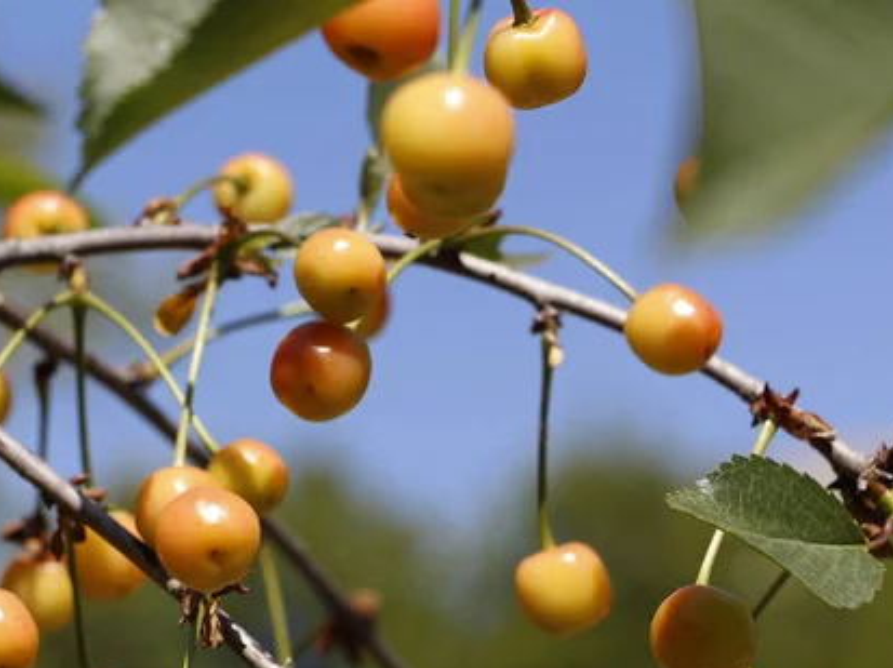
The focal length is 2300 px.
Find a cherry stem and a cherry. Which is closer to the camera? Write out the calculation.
Cherry stem: pixel (543, 431), depth ~ 44.6 cm
Cherry: pixel (448, 143), depth ~ 29.4 cm
Depths: 29.4 < 44.6
Answer: cherry
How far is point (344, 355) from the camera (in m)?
0.381
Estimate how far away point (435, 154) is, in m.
0.296
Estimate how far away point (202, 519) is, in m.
0.351
